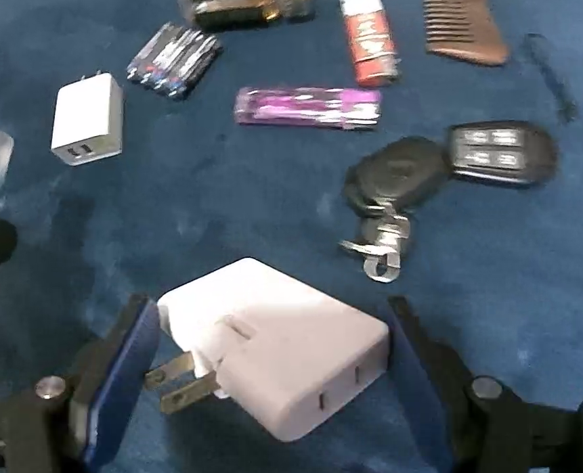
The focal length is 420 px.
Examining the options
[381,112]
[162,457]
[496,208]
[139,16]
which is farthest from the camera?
[139,16]

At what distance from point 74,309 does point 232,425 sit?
10.7 centimetres

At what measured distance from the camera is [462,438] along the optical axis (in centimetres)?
6.7

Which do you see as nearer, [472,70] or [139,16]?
[472,70]

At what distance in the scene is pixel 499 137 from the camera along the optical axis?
0.651 ft

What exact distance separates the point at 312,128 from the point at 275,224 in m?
0.06

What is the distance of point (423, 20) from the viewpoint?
241 mm

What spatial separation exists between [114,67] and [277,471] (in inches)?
10.61

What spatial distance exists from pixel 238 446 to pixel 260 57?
8.76 inches

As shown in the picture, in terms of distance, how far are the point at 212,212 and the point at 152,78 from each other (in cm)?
10.1

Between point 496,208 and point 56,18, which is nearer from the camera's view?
point 496,208

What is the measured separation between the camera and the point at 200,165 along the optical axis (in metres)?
0.23

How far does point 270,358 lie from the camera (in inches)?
3.98

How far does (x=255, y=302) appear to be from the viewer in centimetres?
12.6

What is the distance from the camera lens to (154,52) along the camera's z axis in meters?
0.25

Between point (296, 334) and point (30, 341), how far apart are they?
0.18m

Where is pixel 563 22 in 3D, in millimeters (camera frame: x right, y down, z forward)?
(209, -154, 233)

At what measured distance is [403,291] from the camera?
0.19 m

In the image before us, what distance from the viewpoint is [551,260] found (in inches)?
7.26

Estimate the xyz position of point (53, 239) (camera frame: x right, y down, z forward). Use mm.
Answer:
(-141, 4, 220)

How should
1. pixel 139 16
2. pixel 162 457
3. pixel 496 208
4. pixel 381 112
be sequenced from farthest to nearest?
1. pixel 139 16
2. pixel 381 112
3. pixel 496 208
4. pixel 162 457

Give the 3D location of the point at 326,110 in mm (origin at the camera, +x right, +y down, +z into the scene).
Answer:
(20, -68, 219)

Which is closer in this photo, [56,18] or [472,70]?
[472,70]
